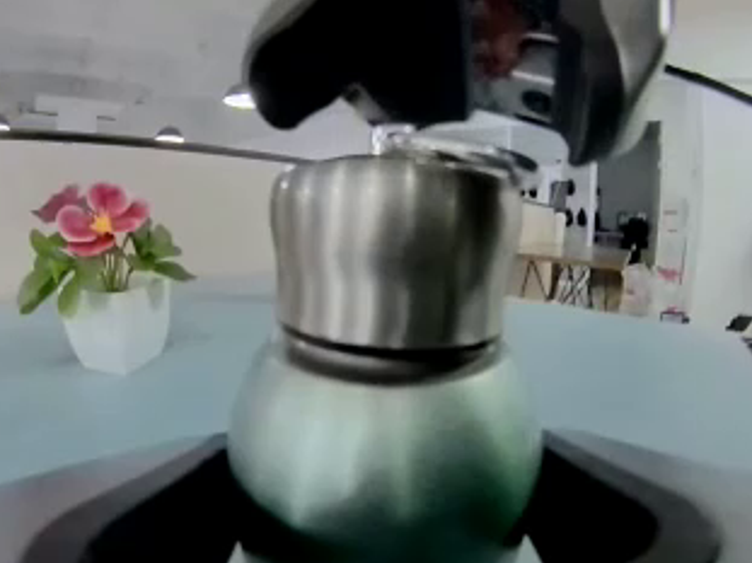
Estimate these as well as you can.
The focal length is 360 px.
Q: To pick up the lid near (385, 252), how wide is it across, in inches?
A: 2.1
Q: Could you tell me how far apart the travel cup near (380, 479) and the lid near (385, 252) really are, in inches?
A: 1.9
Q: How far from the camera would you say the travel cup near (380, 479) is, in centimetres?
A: 7.0
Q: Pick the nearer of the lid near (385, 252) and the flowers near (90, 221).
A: lid
